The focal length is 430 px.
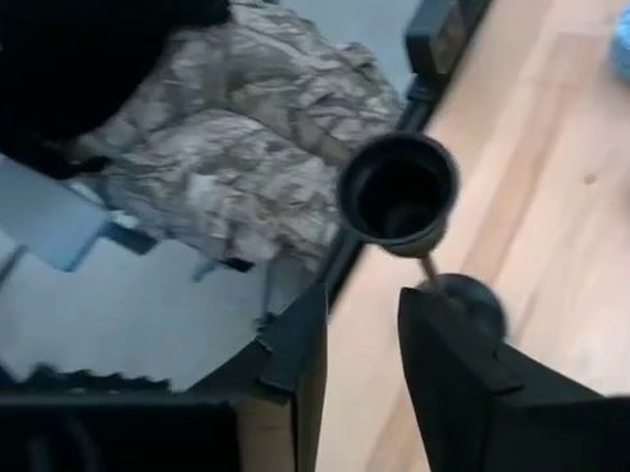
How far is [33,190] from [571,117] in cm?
59.6

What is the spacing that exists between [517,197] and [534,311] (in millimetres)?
83

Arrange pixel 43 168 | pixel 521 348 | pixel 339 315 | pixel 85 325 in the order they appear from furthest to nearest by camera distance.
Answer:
1. pixel 85 325
2. pixel 43 168
3. pixel 339 315
4. pixel 521 348

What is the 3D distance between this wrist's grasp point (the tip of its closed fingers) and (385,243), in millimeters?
16

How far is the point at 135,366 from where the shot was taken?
1.29 metres

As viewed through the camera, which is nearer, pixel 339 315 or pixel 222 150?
pixel 339 315

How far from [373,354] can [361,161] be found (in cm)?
21.0

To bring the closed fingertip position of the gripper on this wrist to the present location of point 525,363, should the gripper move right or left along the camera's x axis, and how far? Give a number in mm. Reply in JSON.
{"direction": "right", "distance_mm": 20}

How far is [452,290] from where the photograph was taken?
0.941ft

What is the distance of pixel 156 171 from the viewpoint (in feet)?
2.02

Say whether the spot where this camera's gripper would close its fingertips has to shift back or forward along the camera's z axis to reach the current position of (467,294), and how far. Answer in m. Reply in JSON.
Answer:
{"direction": "forward", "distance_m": 0.173}

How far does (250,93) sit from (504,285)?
45.7 cm

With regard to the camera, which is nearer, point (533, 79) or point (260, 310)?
point (533, 79)

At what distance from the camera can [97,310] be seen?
4.697ft

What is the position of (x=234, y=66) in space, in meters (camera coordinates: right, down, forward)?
(-0.113, -0.239, 0.598)

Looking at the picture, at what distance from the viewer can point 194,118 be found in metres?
0.62

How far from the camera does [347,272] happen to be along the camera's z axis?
32.7 centimetres

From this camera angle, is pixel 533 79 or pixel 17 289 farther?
pixel 17 289

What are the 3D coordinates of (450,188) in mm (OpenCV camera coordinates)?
(33, -12, 103)

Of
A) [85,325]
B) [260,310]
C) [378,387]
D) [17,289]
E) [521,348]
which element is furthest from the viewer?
[17,289]

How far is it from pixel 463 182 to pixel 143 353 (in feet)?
4.03

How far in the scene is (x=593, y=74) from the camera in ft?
1.03

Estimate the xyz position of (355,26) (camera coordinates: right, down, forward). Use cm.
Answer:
(14.8, -76.7, 154.6)

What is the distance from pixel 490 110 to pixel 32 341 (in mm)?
1669

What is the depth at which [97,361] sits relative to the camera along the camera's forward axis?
4.424 feet

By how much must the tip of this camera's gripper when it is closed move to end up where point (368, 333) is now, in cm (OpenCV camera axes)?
(2.4, 5.2, 19.4)

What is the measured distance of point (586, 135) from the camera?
0.30 metres
